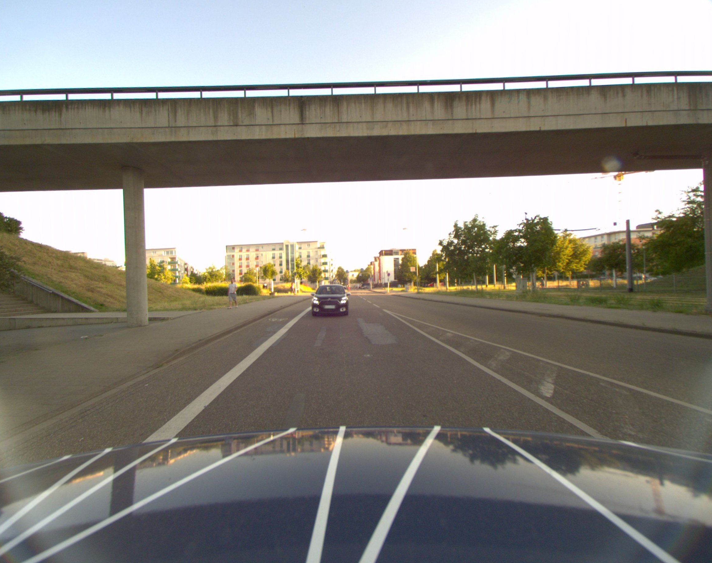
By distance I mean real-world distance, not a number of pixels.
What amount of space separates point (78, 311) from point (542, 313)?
2308 centimetres

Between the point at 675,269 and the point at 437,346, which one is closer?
the point at 437,346

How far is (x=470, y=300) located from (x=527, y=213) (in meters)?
9.91

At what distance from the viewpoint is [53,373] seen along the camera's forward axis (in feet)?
16.2

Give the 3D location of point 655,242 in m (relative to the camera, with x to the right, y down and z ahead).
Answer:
(24.48, -3.16, 24.18)

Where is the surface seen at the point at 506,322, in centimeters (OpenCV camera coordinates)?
(597, 164, 1141)

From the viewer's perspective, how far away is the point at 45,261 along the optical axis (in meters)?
17.5

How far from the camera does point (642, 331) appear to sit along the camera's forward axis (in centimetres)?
892

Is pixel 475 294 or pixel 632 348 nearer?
pixel 632 348

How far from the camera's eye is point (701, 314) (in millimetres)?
10869

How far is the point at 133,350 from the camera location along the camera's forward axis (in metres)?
6.43

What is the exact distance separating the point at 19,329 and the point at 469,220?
30422 millimetres

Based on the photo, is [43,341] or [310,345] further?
[43,341]

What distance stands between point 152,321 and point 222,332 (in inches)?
176

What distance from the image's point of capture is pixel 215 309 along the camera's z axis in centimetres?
1603

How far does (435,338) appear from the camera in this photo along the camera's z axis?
8136 millimetres

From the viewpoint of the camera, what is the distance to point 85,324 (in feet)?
35.2

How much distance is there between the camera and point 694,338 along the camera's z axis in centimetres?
776

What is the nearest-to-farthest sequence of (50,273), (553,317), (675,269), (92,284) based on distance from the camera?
(553,317) < (50,273) < (92,284) < (675,269)

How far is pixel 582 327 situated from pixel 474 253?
18.4 meters

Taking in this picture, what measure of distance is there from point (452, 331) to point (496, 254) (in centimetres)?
1439

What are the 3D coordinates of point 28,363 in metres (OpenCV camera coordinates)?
(-6.89, 1.71, 5.52)

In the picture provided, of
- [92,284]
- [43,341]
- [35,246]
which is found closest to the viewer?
[43,341]
